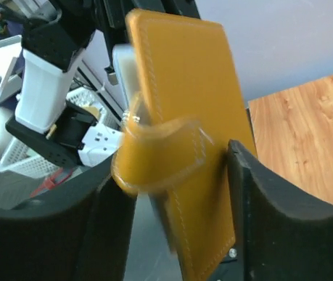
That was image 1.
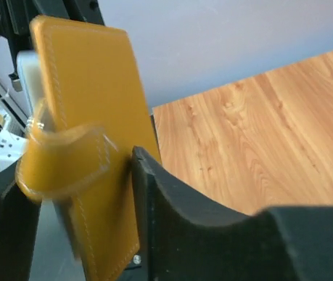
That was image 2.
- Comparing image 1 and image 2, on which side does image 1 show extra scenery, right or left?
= left
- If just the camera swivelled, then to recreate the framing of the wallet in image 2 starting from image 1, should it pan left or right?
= right
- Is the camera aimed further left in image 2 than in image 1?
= no
